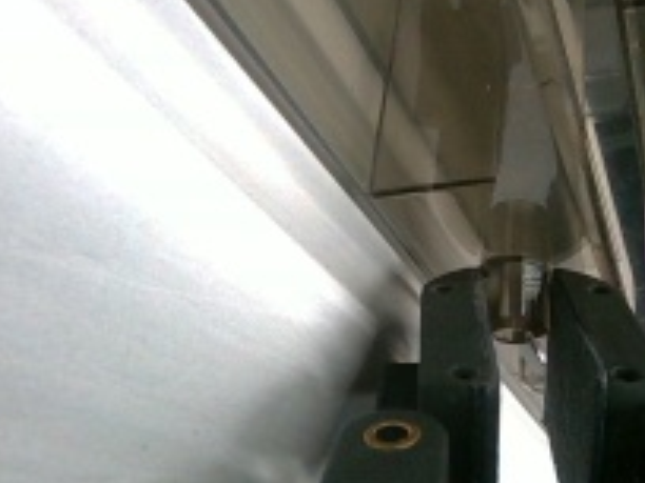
Prompt: What's the camera depth reading for the point at (178, 408)? (in centimeters) Digits only.
Response: 7.1

Prompt: What's the camera depth reading for the point at (298, 181)? (in centimeters) Digits only.
Response: 7.9

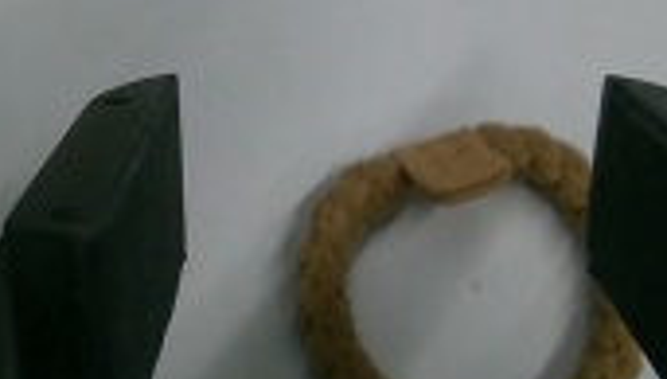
Prompt: What's the camera depth reading for the point at (33, 166)? (in centimeters) Digits only.
Response: 14.2

Prompt: What's the camera depth reading for the point at (103, 84)? (in centimeters) Digits only.
Response: 14.7

